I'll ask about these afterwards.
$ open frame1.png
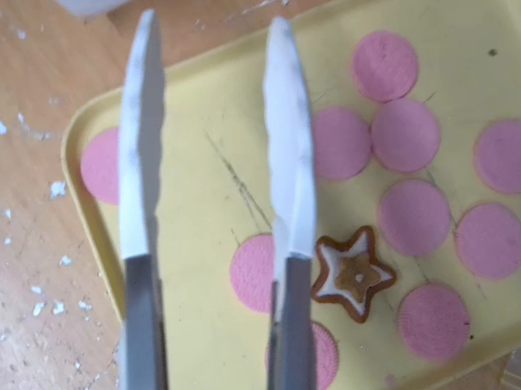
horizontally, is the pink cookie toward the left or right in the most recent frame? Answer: right
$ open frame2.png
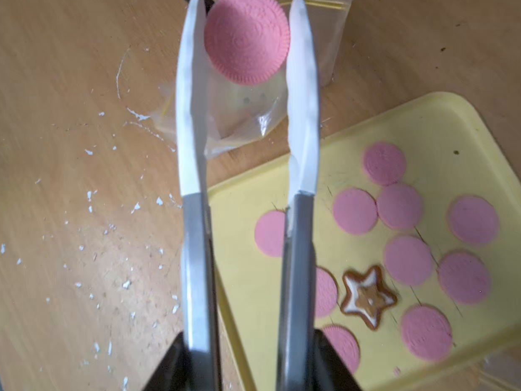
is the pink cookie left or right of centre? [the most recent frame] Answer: right
